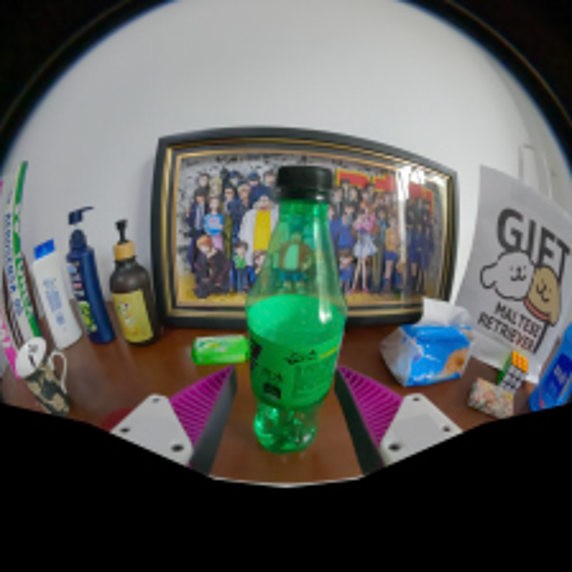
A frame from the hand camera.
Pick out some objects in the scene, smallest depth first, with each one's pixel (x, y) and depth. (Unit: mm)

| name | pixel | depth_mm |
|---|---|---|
| blue tissue pack | [414, 353] | 252 |
| brown pump bottle | [134, 302] | 281 |
| green packet | [225, 348] | 312 |
| framed picture | [391, 223] | 379 |

